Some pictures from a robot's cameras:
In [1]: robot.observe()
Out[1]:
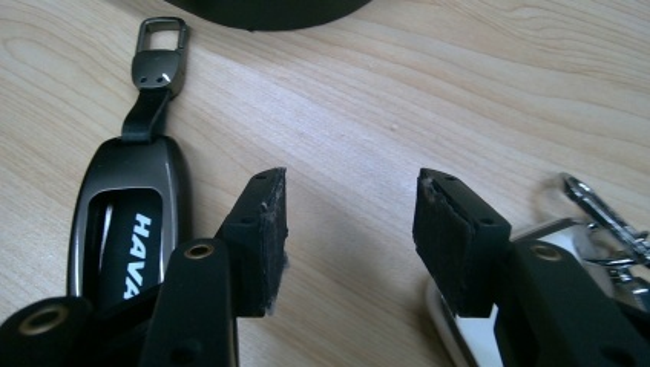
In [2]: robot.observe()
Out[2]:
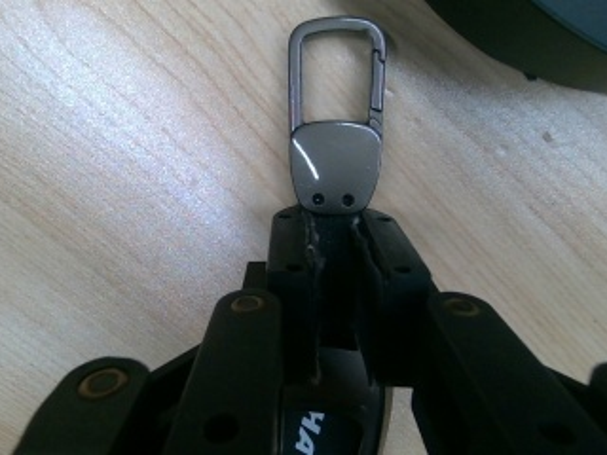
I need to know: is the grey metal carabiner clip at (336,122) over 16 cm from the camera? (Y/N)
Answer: N
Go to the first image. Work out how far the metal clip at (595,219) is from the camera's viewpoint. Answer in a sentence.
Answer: Its depth is about 12.7 cm.
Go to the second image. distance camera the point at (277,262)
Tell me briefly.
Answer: Maybe 7.4 cm.
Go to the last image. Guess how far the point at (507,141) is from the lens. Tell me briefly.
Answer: Maybe 10.1 cm.
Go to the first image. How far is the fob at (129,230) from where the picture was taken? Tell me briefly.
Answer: 11.9 cm.
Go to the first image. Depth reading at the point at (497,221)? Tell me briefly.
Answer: Around 7.1 cm.
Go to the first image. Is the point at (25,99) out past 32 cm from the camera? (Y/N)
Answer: N
